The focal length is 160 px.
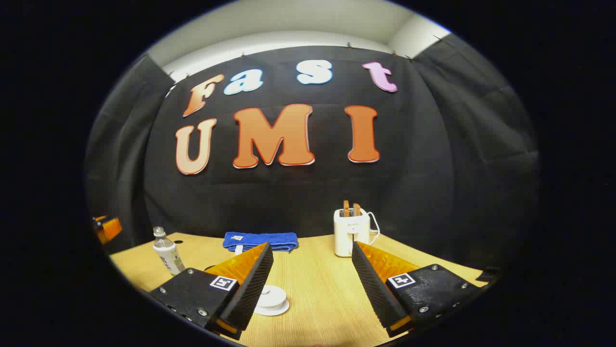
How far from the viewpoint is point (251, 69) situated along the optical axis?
684 mm

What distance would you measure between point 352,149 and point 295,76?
22.32 inches

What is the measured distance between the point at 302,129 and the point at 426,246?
0.996 metres

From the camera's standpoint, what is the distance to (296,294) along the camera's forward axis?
27.5 cm

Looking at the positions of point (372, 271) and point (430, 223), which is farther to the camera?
point (430, 223)

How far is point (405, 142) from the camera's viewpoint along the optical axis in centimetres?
72.0

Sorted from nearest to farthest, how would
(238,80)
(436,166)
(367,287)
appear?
(367,287) < (436,166) < (238,80)

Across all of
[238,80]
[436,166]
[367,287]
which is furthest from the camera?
[238,80]

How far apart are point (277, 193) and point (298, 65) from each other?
33.91 inches

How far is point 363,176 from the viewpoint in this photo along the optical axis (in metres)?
0.725

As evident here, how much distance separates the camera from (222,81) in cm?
66.8

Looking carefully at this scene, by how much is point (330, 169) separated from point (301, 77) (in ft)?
2.059

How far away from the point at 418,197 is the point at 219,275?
87.8 centimetres

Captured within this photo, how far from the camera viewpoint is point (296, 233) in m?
0.730

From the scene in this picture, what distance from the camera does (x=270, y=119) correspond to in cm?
69.9

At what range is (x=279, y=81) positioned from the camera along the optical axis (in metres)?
0.688

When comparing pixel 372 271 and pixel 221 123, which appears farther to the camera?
pixel 221 123

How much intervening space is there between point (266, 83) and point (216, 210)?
0.816m

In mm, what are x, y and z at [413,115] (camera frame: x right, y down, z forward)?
(614, -415, 680)

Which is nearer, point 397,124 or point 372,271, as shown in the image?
point 372,271

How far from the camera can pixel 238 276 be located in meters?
0.070

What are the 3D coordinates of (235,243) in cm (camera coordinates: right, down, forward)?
(-32.4, 32.9, 57.2)

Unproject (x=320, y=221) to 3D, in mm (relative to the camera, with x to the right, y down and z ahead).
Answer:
(59, 243, 732)
